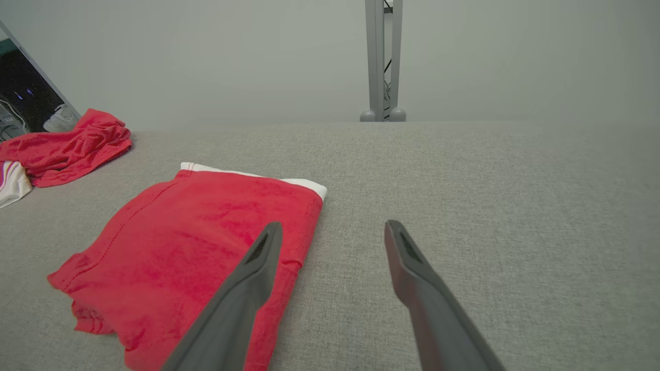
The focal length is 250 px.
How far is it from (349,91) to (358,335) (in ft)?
1.799

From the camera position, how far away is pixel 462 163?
0.867ft

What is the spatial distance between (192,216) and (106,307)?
7.2 cm

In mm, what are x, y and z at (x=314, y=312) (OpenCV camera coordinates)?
(-10, 83, 168)

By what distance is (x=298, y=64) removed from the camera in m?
0.577

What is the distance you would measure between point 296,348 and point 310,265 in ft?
0.181

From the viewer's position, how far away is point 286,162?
0.986ft

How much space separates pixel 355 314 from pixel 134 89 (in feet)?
2.858

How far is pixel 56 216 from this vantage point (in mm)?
287

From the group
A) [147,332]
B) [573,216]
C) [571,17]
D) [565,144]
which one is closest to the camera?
[147,332]

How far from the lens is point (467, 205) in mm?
219

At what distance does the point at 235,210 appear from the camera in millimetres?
199

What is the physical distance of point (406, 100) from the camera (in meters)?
0.600

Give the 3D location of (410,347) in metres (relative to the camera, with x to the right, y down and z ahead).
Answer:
(0.046, 0.092, 0.146)

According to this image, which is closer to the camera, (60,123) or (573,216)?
(573,216)

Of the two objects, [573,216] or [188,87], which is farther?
[188,87]

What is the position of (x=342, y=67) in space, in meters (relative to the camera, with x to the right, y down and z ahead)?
(0.027, -0.267, 0.566)

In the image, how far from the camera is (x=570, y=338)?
141 millimetres

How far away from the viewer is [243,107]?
0.686 m

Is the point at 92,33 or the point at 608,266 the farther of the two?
the point at 92,33

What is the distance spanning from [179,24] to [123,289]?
62.9 centimetres

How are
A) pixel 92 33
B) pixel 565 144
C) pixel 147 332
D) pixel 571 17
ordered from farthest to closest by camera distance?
pixel 92 33
pixel 571 17
pixel 565 144
pixel 147 332

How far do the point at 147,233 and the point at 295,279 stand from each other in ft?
0.366
